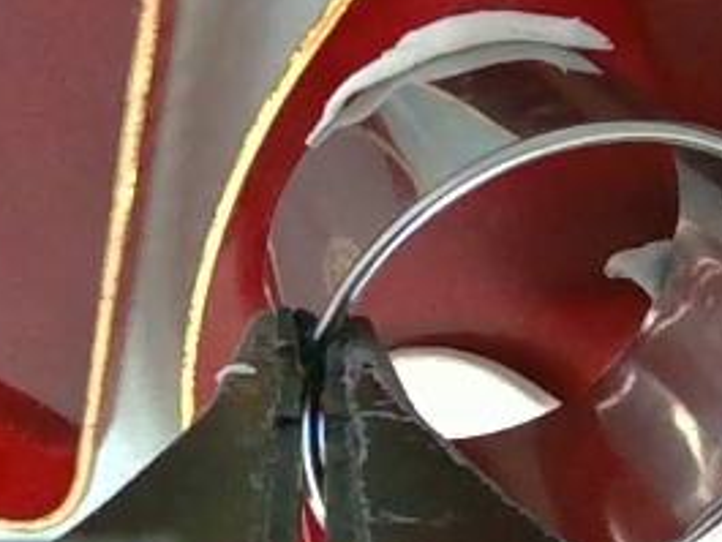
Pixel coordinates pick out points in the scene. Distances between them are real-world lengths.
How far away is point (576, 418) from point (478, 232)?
0.033 meters

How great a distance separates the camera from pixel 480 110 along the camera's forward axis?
142 millimetres

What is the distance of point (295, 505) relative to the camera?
88 millimetres

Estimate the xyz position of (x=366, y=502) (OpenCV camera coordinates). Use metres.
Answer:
(0.000, 0.017, 0.087)

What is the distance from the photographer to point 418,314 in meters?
0.198

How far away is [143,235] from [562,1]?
0.105 meters

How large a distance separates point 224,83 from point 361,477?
131 millimetres

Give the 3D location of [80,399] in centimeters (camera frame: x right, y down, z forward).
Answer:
(-6.3, 2.8, 26.3)

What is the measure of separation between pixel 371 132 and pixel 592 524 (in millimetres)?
65

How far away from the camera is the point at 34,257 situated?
0.819ft

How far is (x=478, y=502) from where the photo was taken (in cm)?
8.8

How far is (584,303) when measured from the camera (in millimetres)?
187

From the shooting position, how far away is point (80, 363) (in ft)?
0.844

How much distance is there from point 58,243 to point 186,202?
35 mm

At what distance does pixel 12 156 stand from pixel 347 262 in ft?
0.422

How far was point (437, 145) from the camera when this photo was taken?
0.138 meters

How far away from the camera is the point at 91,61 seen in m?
0.220

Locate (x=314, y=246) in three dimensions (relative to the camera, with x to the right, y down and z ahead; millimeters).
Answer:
(-6, -3, 145)
